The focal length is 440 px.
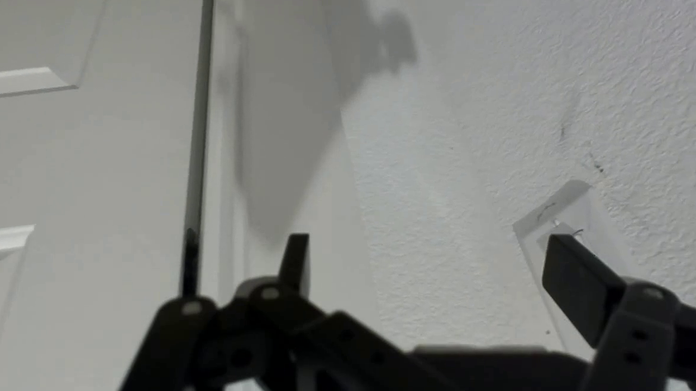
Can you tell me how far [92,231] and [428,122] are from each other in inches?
12.60

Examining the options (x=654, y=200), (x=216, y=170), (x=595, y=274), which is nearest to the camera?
(x=595, y=274)

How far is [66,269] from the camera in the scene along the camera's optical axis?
0.34 meters

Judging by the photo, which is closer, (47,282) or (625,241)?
(625,241)

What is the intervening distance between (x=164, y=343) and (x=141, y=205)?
0.32 m

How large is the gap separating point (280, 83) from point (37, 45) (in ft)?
1.22

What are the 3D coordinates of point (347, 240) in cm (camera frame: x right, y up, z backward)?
(0.0, -3.1, -29.9)

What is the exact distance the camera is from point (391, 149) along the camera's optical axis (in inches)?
15.50

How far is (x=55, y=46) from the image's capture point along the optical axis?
52.9 centimetres

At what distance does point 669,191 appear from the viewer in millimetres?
260

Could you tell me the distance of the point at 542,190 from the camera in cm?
33.9

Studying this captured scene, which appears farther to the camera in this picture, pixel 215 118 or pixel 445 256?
pixel 215 118

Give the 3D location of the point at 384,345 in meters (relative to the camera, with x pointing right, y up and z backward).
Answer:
(0.007, -0.030, -0.088)

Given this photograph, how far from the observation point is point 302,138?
335 millimetres

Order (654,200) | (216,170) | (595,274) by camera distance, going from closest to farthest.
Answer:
(595,274), (654,200), (216,170)

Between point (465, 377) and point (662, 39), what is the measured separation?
0.30 metres

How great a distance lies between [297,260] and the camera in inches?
5.26

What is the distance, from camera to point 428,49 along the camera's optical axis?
0.53 m

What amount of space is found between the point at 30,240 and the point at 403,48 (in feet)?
1.37

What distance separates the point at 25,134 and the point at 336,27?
33.7 centimetres

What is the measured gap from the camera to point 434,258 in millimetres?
333

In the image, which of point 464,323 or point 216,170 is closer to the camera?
point 464,323

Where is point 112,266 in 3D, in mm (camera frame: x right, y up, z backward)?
(-186, -56, -343)
